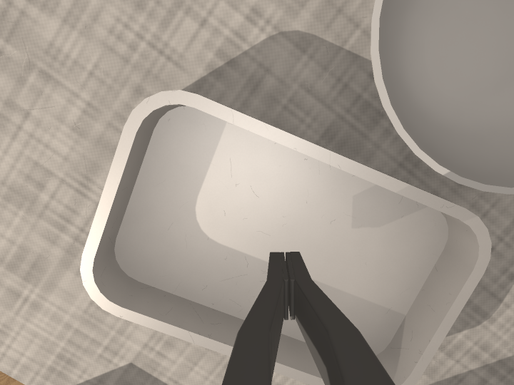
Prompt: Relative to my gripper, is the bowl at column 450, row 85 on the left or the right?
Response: Right

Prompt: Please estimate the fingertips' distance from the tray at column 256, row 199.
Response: 0.04m

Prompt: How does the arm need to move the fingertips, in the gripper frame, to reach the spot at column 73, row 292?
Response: Left: 0.13m, down: 0.03m, forward: 0.03m

